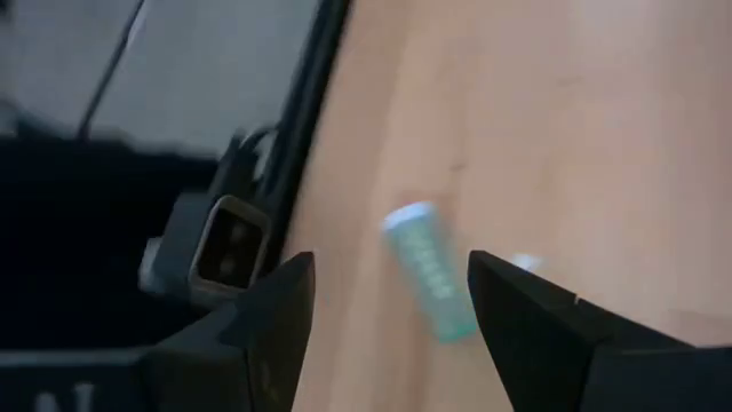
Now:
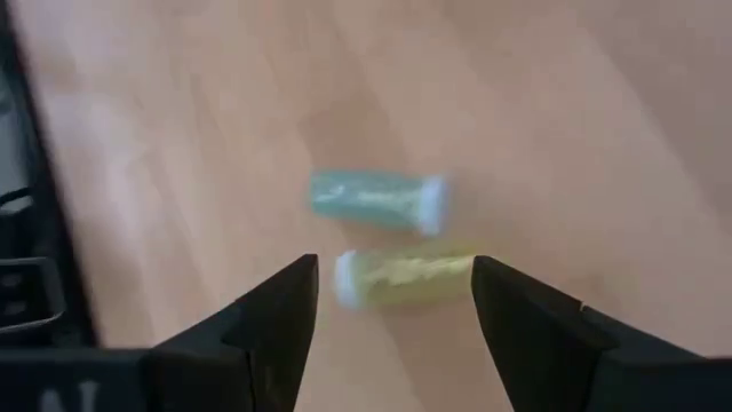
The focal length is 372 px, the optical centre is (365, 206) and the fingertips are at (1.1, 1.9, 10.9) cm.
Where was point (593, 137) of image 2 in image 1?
out of view
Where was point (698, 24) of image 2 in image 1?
out of view
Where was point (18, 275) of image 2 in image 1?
[244, 228]
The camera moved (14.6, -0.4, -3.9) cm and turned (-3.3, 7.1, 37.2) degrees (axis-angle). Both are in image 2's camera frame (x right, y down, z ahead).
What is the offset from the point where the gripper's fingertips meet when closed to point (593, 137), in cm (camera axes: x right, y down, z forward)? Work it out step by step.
Same point in image 1: out of view, so can't triangulate
Estimated depth ~ 15.3 cm
Right of the camera = (x - centre x) * depth / focal length = (593 - 365) * 15.3 / 372 = 9.4 cm
Down from the camera = (y - centre y) * depth / focal length = (137 - 206) * 15.3 / 372 = -2.8 cm
Offset = (right, down, depth) - fingertips = (9.4, -2.8, 15.3) - (1.1, 1.9, 10.9) = (8.3, -4.7, 4.4) cm
Between the fingers? no
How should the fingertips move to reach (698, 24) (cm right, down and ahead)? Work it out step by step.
Same point in image 1: out of view, so can't triangulate
Estimated depth ~ 14.3 cm
Right of the camera = (x - centre x) * depth / focal length = (698 - 365) * 14.3 / 372 = 12.8 cm
Down from the camera = (y - centre y) * depth / focal length = (24 - 206) * 14.3 / 372 = -7.0 cm
Offset = (right, down, depth) - fingertips = (12.8, -7.0, 14.3) - (1.1, 1.9, 10.9) = (11.7, -8.9, 3.4) cm
Between the fingers? no
